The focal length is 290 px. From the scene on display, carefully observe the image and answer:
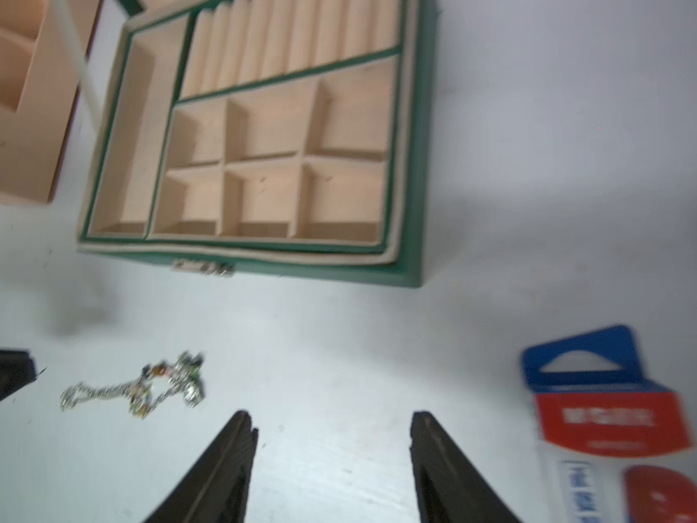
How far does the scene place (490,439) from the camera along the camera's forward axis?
14.8 cm

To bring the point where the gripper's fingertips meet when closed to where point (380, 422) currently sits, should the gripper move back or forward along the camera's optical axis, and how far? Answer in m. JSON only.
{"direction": "forward", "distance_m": 0.070}

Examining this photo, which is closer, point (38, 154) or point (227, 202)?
point (227, 202)

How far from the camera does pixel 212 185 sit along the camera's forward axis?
18.0cm

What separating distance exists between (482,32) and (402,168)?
12.6 cm

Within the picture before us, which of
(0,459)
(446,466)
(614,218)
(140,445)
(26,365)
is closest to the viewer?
(446,466)

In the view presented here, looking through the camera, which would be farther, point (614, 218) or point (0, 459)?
point (0, 459)

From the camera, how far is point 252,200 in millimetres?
170

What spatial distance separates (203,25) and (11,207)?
1.268ft

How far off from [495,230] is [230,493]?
0.157 metres

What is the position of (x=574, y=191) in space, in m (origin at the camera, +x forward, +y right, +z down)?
(0.154, 0.111, -0.033)

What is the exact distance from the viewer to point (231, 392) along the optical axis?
0.199 meters

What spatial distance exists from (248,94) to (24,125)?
0.319 metres

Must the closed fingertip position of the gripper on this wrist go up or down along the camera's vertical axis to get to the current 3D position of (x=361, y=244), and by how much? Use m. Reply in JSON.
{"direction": "up", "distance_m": 0.057}

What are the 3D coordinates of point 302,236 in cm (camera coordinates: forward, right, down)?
(14.6, -2.4, -1.2)

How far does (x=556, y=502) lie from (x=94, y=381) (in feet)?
1.103

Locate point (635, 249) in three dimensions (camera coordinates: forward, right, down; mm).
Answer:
(142, 129, -5)

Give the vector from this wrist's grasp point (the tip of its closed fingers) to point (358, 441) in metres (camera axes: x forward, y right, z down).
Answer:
(0.072, 0.012, 0.045)

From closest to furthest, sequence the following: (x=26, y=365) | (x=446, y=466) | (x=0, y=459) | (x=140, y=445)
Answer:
1. (x=446, y=466)
2. (x=26, y=365)
3. (x=140, y=445)
4. (x=0, y=459)

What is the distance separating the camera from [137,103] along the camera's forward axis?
0.680 ft

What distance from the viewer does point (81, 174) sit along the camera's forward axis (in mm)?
304

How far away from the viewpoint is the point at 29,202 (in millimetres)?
312

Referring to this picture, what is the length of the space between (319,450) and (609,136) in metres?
0.218

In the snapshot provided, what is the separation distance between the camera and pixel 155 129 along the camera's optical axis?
0.650 ft

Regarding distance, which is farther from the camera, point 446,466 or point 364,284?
point 364,284

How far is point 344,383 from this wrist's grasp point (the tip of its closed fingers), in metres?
0.082

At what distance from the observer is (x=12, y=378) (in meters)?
0.173
